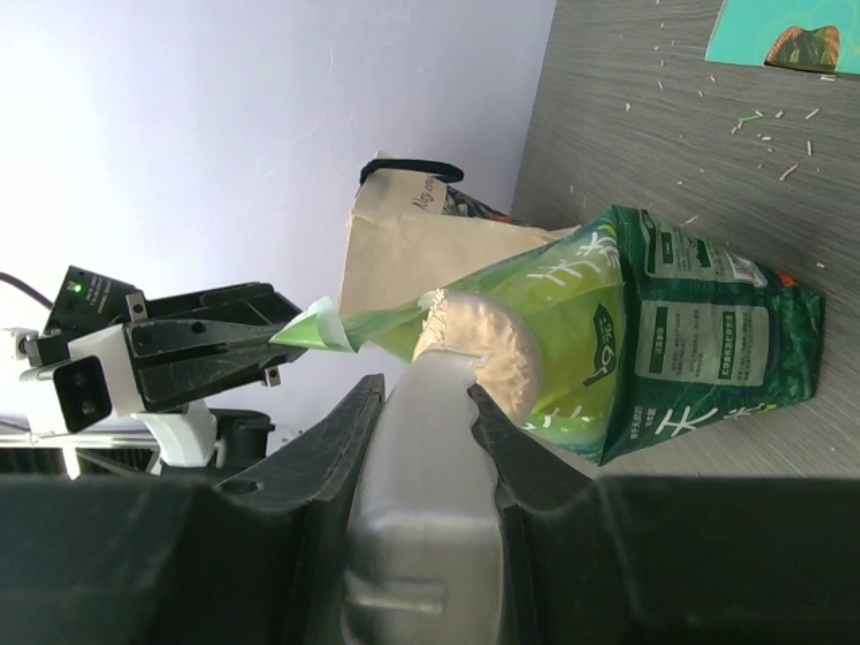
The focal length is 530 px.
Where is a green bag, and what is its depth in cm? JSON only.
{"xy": [667, 335], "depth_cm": 29.4}
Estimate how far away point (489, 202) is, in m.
0.895
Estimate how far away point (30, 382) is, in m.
0.287
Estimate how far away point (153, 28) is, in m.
0.714
